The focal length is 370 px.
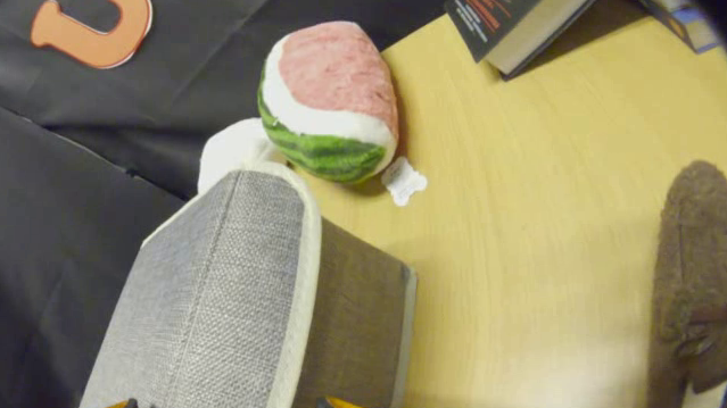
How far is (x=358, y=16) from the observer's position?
1.963ft

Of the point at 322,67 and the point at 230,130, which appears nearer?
the point at 322,67

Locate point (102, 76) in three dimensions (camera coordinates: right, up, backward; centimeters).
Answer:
(-58.8, 38.5, -67.4)

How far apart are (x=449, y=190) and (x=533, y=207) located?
0.093 meters

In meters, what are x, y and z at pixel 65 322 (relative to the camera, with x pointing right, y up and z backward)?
(-0.782, -0.366, -0.696)

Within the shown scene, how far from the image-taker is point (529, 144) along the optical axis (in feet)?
0.991

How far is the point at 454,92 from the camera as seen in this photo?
41.3 centimetres

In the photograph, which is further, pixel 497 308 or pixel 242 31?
pixel 242 31

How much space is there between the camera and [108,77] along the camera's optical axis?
67.9 cm

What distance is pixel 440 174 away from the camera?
1.197 ft

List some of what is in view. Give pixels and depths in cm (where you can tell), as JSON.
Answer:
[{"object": "brown shoe", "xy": [709, 280]}, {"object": "watermelon plush toy", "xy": [328, 102], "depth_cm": 34.3}, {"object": "grey fabric storage box", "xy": [225, 336]}]

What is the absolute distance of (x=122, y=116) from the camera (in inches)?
30.64

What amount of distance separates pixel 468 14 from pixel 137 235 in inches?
38.93

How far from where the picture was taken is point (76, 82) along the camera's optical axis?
67.3cm

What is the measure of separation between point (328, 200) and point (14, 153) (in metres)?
0.943

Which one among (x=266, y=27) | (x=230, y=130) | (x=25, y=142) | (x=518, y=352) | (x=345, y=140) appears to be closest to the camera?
(x=518, y=352)

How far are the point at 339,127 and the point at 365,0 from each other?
0.419 meters

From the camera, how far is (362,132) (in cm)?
32.8
